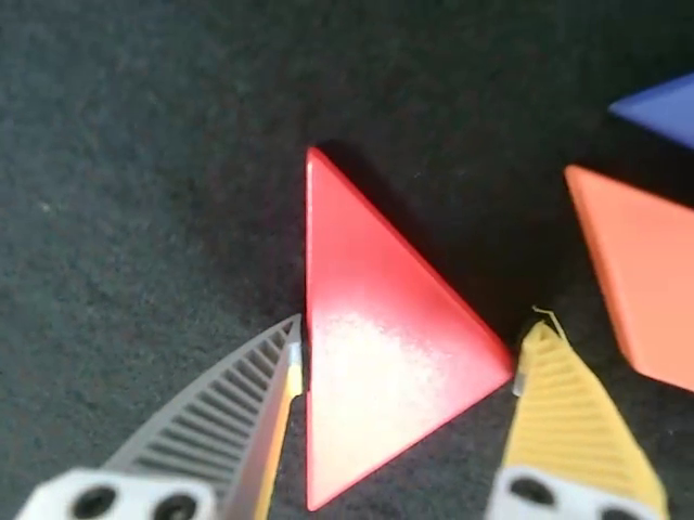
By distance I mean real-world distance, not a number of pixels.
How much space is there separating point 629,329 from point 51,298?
12.8 centimetres

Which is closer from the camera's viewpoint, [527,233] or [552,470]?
[552,470]

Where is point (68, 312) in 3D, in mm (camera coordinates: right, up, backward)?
(-64, -14, -120)

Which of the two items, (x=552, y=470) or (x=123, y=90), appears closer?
(x=552, y=470)

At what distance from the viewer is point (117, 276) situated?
115mm

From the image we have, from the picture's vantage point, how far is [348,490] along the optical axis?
5.52 inches

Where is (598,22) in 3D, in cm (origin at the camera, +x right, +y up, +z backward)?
(4.6, 4.1, -8.7)

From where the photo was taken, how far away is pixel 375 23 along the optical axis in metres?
0.09

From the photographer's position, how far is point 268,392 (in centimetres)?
9.9

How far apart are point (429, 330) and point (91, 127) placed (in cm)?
8.5

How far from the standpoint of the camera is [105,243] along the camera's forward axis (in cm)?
11.2

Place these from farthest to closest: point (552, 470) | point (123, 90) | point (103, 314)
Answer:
1. point (103, 314)
2. point (123, 90)
3. point (552, 470)

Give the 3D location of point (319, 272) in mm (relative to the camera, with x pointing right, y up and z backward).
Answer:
(-4, -4, -113)

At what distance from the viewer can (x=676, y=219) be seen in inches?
3.53

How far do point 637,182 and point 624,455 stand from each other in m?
0.05

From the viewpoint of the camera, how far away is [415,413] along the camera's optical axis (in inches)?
4.75

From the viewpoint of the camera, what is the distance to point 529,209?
103 millimetres

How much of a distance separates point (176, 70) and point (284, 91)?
21 mm

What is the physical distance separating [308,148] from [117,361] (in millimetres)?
74

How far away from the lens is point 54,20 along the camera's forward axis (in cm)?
9.3

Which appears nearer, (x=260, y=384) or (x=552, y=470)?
(x=552, y=470)

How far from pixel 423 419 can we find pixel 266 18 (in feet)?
0.31

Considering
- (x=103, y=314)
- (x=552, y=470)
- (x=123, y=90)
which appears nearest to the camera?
(x=552, y=470)
